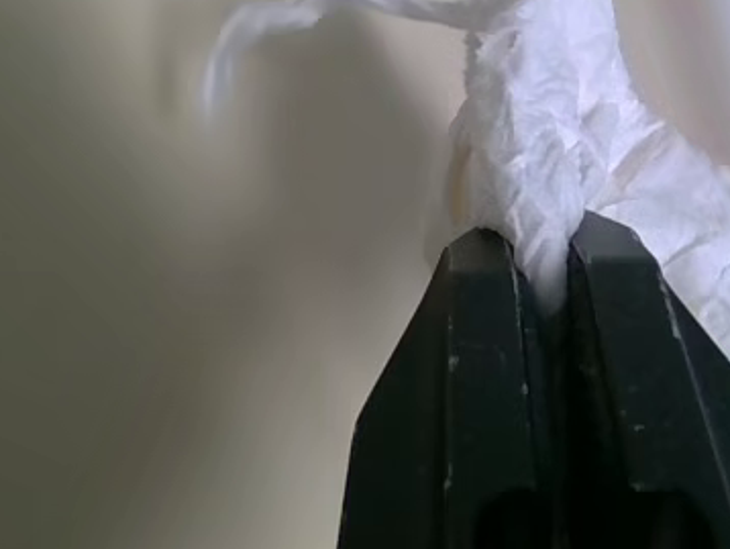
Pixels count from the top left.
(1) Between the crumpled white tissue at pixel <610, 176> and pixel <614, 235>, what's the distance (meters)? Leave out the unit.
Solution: 0.036
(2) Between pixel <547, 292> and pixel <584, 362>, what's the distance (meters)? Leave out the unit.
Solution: 0.011
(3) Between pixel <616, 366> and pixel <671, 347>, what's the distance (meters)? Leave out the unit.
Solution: 0.005
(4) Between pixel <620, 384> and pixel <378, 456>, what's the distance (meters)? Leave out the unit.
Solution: 0.020
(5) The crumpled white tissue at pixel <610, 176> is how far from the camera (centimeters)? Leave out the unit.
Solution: 11.2
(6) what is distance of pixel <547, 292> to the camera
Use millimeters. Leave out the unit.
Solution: 77
